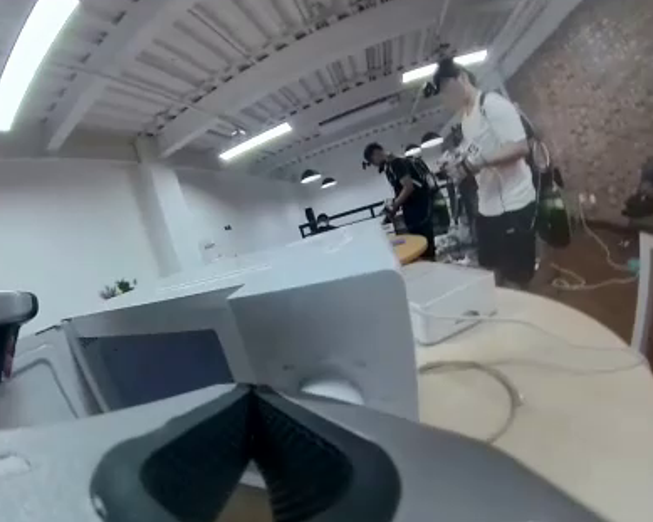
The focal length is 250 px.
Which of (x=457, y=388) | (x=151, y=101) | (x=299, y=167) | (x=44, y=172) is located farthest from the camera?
(x=299, y=167)

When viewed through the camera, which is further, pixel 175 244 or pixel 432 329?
pixel 175 244

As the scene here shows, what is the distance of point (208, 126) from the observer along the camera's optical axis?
2.69 meters

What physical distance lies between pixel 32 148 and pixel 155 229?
5.817ft

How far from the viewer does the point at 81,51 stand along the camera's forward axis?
1.01 meters

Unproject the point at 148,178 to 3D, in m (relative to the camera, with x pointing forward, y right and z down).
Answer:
(2.657, -2.255, -1.116)

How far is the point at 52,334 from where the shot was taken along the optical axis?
17.4cm

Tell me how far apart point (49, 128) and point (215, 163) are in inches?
116.49

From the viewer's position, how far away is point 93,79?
1.13m

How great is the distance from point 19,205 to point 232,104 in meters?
2.51

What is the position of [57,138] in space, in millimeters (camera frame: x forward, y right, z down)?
(1392, -2455, -1241)

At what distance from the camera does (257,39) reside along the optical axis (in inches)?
77.01

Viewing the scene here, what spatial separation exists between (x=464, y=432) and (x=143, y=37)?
7.607 feet

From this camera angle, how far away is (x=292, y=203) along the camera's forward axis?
16.605 ft

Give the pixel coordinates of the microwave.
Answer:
[279, 304]

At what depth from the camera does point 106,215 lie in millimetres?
2154

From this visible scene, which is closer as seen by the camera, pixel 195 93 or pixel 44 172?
pixel 44 172

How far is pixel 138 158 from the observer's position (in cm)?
259.7
